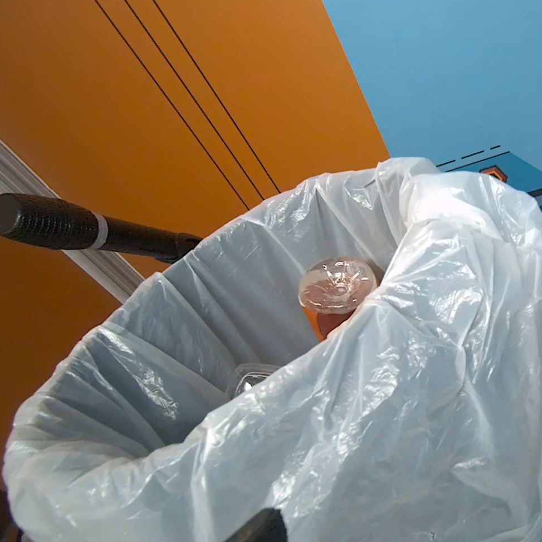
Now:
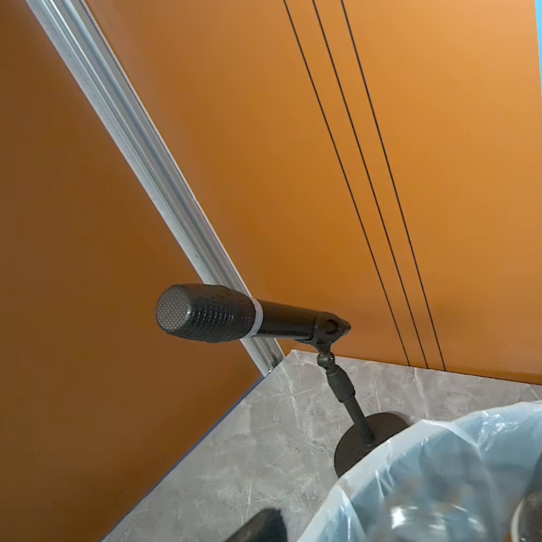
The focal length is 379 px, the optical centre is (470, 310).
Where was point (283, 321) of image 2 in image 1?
[134, 237]
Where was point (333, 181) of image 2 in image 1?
[173, 126]
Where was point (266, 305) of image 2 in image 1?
[111, 221]
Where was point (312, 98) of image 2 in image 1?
[121, 44]
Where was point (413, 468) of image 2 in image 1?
[218, 253]
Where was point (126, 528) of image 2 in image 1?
hidden
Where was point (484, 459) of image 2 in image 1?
[275, 236]
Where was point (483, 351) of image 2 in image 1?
hidden
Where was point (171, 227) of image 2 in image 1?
hidden
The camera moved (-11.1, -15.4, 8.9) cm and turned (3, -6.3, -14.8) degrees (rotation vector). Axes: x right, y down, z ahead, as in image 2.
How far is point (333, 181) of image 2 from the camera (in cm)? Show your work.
In image 1: (173, 126)
Lens distortion: small, but non-square pixels can throw off triangulation
Depth ≈ 52.9 cm
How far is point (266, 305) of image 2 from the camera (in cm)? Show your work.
In image 1: (111, 221)
Lens distortion: small
With the camera's turn undone = (111, 221) rotated by (-3, 6.3, 14.8) degrees = (215, 174)
Disparity in y = 174 − 305 = -131 px
Pixels from centre = 174 − 310 = -136 px
Depth = (focal length × move down − pixels from centre × move ahead) ÷ disparity = (379 × (-15.4) − (-136) × 8.9) ÷ (-131) = (-5836.6 − (-1210.4)) ÷ (-131) = -4626.2 ÷ (-131) = 35.3 cm
